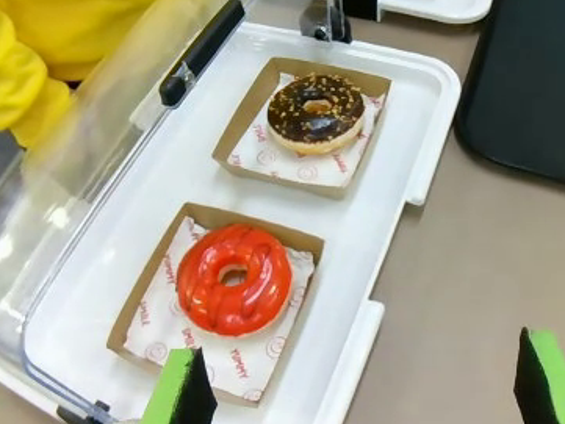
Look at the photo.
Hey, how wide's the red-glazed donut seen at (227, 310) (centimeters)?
8.9

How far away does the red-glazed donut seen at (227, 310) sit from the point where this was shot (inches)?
16.3

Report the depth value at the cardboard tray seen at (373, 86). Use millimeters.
558

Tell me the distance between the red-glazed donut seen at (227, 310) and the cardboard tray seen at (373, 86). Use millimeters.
273

